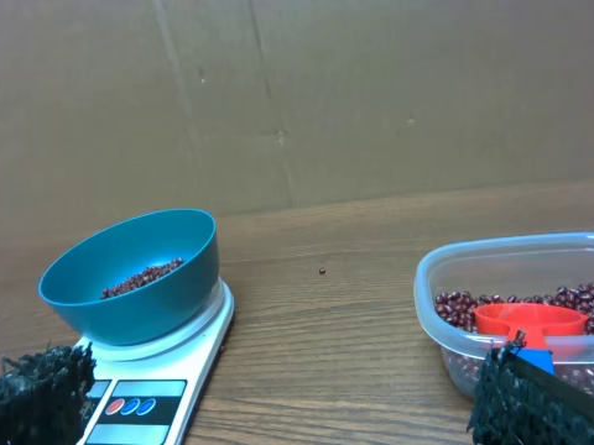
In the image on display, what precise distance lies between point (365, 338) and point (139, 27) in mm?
532

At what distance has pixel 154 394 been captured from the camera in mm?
318

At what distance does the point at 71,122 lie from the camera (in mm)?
667

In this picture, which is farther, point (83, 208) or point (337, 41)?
point (83, 208)

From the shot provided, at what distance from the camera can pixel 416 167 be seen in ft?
1.93

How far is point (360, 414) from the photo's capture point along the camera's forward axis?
0.955 ft

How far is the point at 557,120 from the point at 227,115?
0.46m

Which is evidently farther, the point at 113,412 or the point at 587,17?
the point at 587,17

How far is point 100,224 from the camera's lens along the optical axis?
2.461 ft

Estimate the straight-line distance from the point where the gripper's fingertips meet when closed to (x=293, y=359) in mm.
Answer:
272

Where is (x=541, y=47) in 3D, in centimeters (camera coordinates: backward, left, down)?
(-49.4, -30.0, -21.5)

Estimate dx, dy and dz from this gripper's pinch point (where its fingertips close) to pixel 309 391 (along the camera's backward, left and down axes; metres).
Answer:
(-0.223, -0.013, 0.099)

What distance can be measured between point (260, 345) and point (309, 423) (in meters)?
0.10

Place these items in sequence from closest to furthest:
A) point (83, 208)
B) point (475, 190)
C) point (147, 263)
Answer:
point (147, 263) < point (475, 190) < point (83, 208)

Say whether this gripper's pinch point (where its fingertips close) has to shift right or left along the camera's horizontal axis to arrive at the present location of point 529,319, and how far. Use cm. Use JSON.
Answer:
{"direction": "right", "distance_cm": 15.6}

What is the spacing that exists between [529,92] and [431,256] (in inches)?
13.37

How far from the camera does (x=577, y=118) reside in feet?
1.71

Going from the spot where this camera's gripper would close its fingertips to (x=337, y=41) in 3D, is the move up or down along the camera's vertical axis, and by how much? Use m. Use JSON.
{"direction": "up", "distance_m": 0.277}

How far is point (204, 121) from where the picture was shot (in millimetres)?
622

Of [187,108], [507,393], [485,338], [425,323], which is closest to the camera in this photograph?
[507,393]

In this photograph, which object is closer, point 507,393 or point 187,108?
point 507,393

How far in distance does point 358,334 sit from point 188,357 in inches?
5.96

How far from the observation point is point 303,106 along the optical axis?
582 millimetres

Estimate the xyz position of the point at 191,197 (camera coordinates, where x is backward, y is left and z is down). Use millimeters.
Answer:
(-685, 182, -44)

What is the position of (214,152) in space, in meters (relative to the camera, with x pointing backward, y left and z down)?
(-0.641, 0.132, -0.112)

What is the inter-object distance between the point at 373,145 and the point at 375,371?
0.35 metres

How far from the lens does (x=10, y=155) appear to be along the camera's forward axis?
0.72 m
